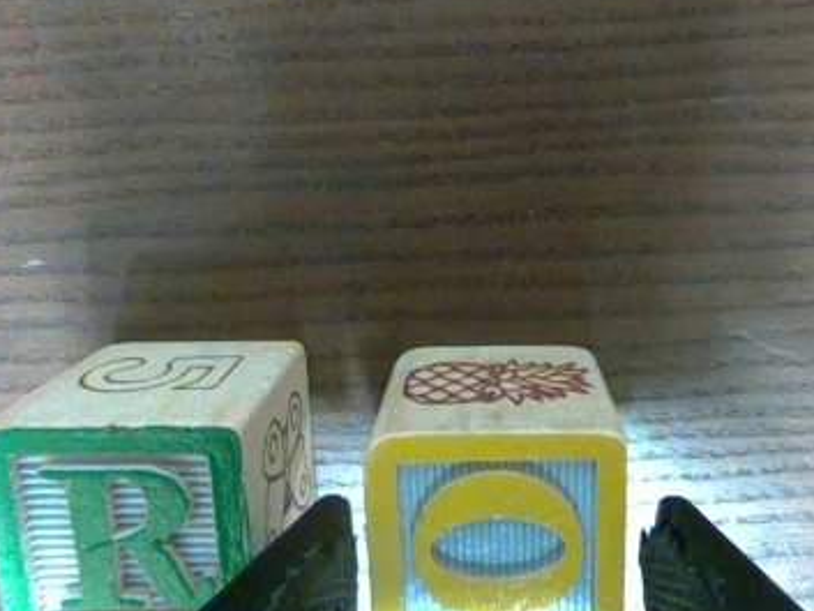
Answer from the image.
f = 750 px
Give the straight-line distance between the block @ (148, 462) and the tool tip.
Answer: about 1.6 inches
